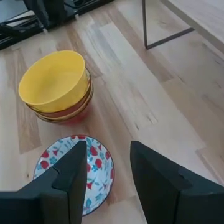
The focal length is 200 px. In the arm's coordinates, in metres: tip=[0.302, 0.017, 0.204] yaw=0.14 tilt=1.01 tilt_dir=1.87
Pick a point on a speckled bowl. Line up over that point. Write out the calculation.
Speckled bowl: pixel (99, 167)
Spot straight below the gripper: (135, 217)
Gap right in the image ≈ -0.046 m
Gap up in the image ≈ 0.070 m
Image right, in the arm's axes = (cos(yaw), sin(yaw)) = (cos(0.14), sin(0.14)) = (0.990, 0.140)
Image up, in the arm's axes = (-sin(yaw), cos(yaw)) = (-0.140, 0.990)
Move = gap right × image right + gap up × image up = -0.046 × (0.990, 0.140) + 0.070 × (-0.140, 0.990) = (-0.055, 0.063) m
Target = tip + move = (0.302, 0.017) + (-0.055, 0.063) = (0.247, 0.080) m
Length of the move = √((-0.055)² + 0.063²) = 0.084 m
Lined up to begin with (within 0.02 m)? 0.084 ≥ 0.02, so no
